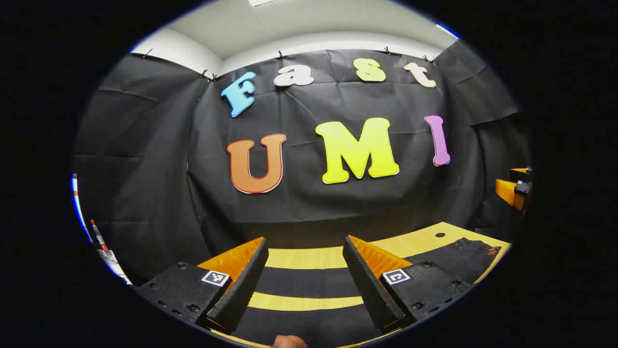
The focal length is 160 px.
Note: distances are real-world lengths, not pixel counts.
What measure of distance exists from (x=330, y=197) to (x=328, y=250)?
0.28 meters

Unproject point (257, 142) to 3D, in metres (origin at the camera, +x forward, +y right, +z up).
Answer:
(0.732, -0.256, 0.193)

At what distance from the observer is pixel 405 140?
61.2 centimetres

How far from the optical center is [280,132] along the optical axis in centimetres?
71.4

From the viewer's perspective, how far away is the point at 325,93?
0.69 metres

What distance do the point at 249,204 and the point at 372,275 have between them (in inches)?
27.27

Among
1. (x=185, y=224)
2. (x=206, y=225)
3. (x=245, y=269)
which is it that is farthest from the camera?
(x=206, y=225)

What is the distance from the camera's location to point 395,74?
2.026 feet

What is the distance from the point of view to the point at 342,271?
42.5cm

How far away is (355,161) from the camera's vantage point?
642mm

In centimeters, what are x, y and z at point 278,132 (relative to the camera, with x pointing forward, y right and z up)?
(71.6, -14.4, 24.3)

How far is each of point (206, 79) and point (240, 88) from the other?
464mm

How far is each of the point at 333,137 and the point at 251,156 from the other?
0.41 m

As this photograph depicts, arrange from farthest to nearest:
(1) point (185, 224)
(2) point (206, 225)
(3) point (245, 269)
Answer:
1. (2) point (206, 225)
2. (1) point (185, 224)
3. (3) point (245, 269)

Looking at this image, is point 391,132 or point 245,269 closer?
point 245,269

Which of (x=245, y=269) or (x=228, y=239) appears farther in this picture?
(x=228, y=239)

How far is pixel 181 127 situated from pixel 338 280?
3.805 feet

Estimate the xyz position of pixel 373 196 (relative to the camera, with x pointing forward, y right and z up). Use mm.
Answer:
(615, 281, -99)

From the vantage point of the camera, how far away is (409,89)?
59.5cm

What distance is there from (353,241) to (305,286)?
383 millimetres

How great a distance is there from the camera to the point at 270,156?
0.70 meters

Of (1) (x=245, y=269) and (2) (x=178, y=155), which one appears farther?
(2) (x=178, y=155)

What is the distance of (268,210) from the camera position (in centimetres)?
66.8
